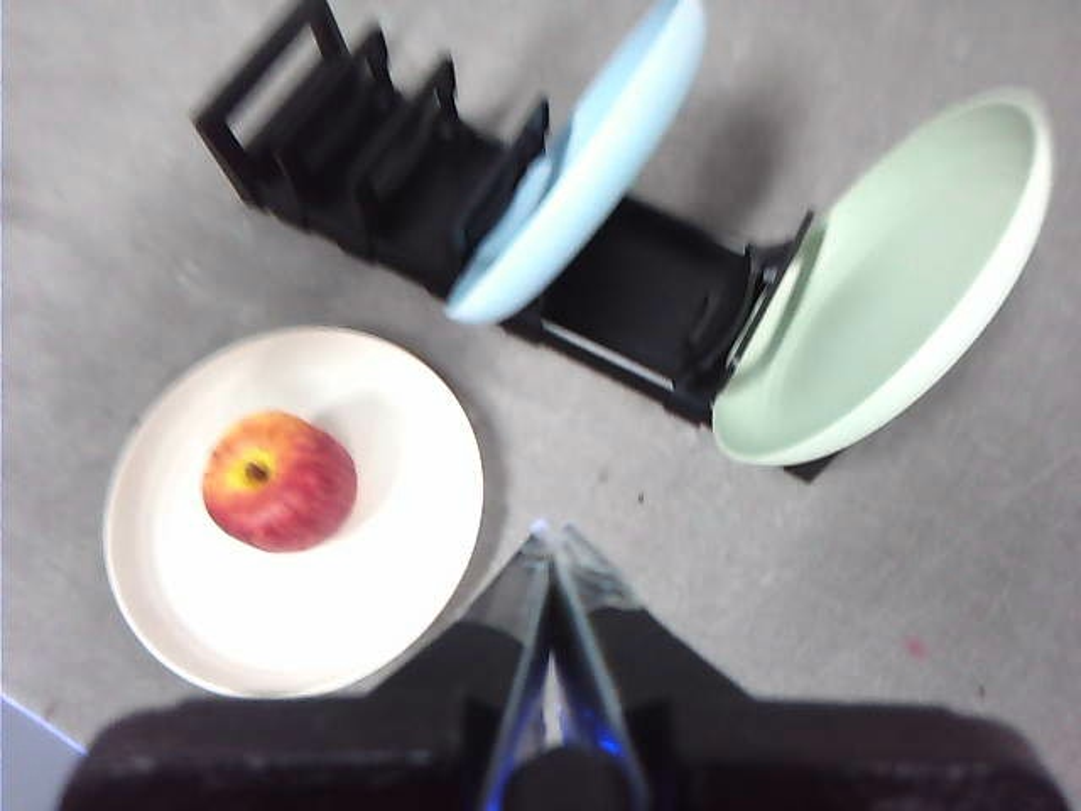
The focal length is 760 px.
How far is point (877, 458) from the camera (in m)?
0.436
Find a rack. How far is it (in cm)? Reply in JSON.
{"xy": [407, 178], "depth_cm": 48.9}
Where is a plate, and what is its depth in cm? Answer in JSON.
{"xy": [380, 541], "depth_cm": 42.2}
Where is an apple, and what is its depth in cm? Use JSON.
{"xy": [282, 482], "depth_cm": 36.6}
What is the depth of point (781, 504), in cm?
42.8
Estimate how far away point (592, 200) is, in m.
0.310
